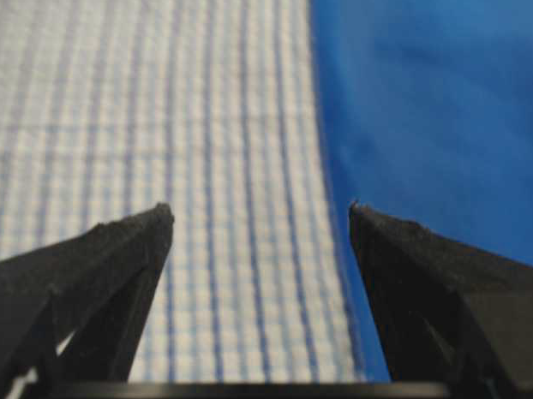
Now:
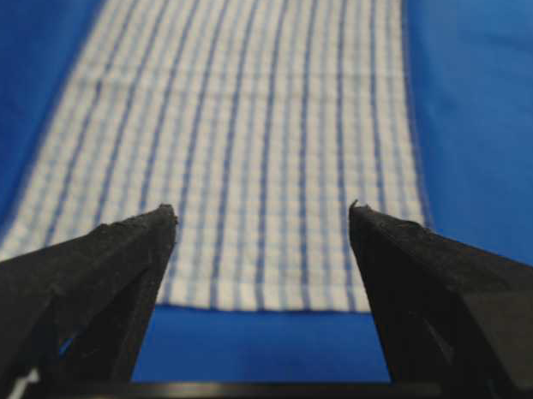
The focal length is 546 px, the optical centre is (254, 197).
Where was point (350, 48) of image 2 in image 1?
[254, 79]
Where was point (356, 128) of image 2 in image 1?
[267, 187]
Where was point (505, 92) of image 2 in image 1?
[421, 124]
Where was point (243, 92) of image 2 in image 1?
[137, 149]
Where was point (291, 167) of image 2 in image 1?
[198, 246]
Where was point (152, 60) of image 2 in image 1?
[25, 114]
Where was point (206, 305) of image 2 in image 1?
out of view
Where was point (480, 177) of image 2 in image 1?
hidden
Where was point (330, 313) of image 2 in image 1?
out of view
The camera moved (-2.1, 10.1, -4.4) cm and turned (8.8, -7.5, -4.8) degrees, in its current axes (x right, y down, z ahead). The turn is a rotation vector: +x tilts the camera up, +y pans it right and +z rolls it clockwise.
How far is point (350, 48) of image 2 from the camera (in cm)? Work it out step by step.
Same point in image 1: (254, 79)
Lens distortion: small
Corrected for the turn = (254, 79) rotated by (-8.8, 7.5, 4.8) degrees = (332, 167)
Shift in y = 167 - 48 = 119 px
Pixels from centre = 167 - 197 = -30 px
Depth = (focal length × move down - pixels from centre × move ahead) / shift = (546 × 10.1 - (-30) × (-4.4)) / 119 = (5514.6 - 132) / 119 = 5382.6 / 119 = 45.2 cm
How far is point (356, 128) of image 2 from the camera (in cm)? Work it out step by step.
Same point in image 1: (267, 187)
Lens distortion: small
Corrected for the turn = (267, 187) rotated by (-8.8, 7.5, 4.8) degrees = (337, 276)
Shift in y = 276 - 128 = 148 px
Pixels from centre = 276 - 197 = 79 px
Depth = (focal length × move down - pixels from centre × move ahead) / shift = (546 × 10.1 - 79 × (-4.4)) / 148 = (5514.6 - (-347.6)) / 148 = 5862.2 / 148 = 39.6 cm
